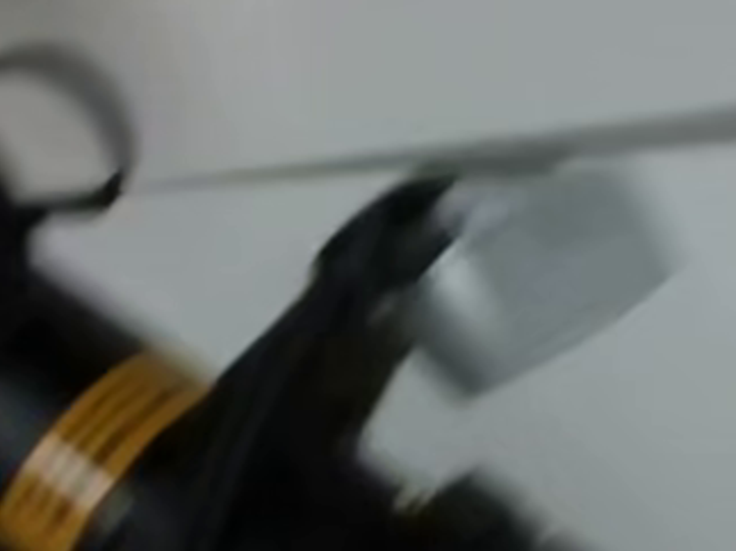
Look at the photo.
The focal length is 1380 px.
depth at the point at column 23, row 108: 28 inches.
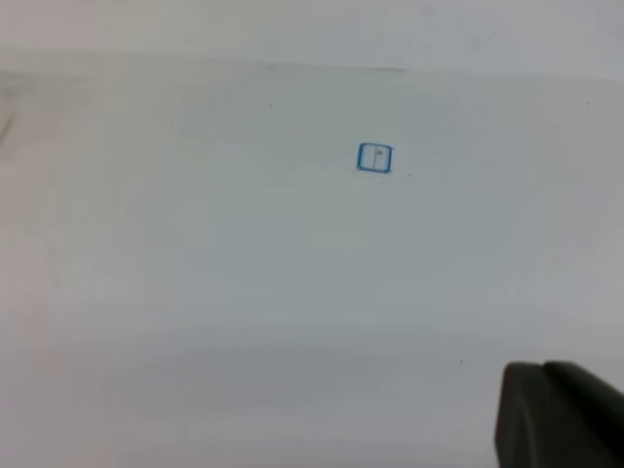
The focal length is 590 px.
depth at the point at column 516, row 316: 13 inches.
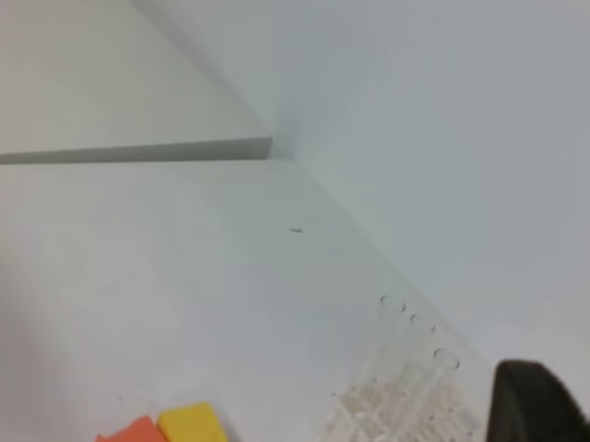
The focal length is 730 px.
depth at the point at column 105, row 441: 17 inches.
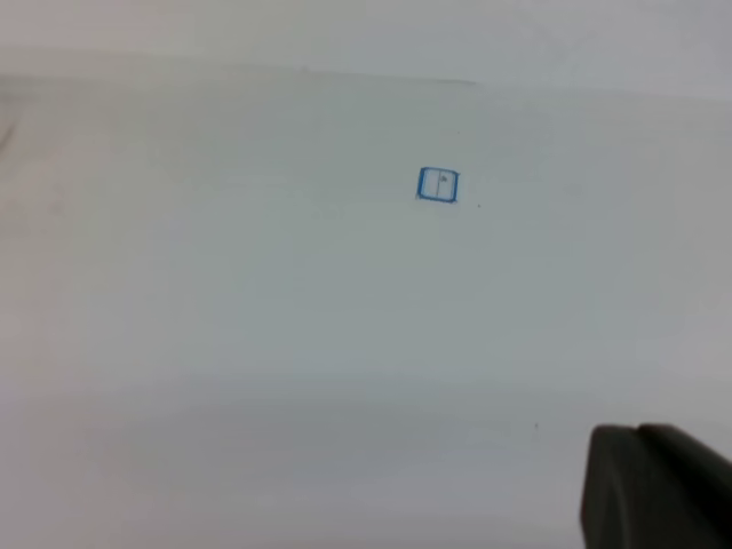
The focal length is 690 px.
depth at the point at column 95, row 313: 13 inches.
